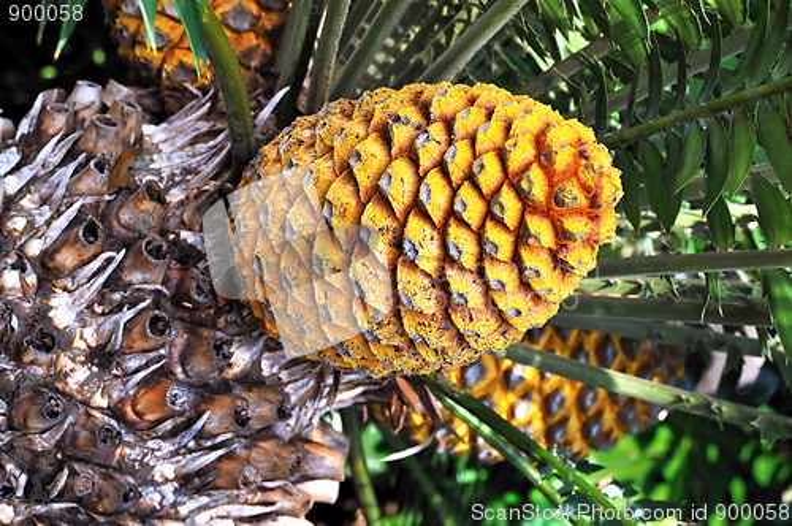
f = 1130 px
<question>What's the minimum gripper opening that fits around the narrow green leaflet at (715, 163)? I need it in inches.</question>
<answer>Something like 0.8 inches.</answer>
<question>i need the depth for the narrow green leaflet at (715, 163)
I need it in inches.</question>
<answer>Depth: 43.9 inches.</answer>
